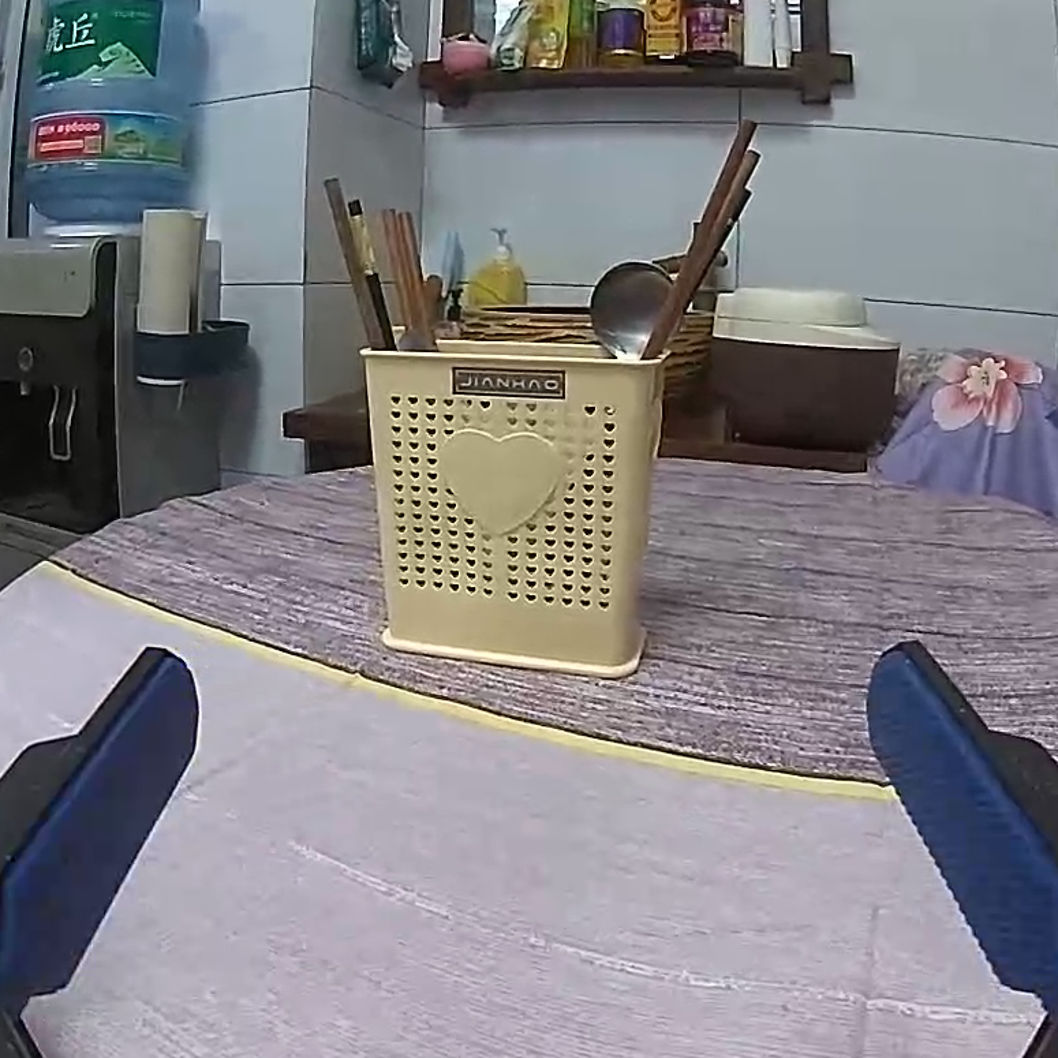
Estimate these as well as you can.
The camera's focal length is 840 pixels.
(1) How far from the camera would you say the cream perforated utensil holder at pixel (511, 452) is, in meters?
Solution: Estimated at 0.384 m.
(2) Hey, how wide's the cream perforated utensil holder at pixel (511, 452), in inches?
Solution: 5.1 in, roughly.
